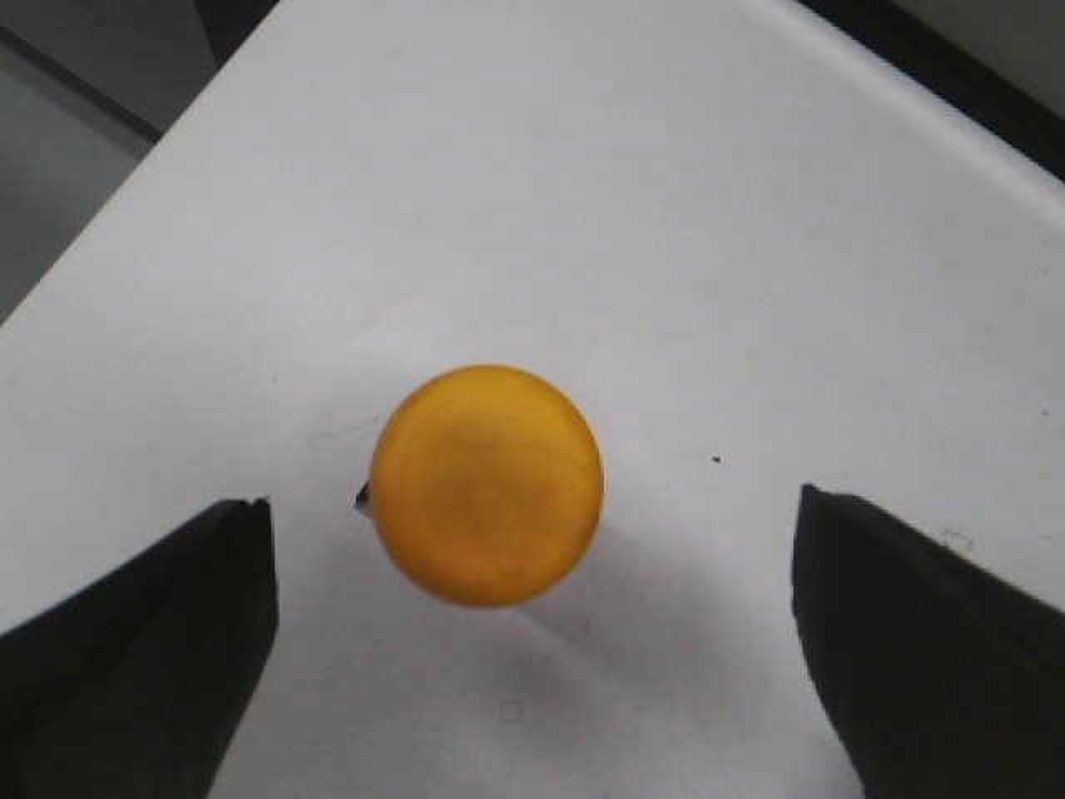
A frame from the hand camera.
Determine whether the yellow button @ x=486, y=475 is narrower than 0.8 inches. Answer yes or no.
no
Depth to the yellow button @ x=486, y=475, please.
5.2 inches
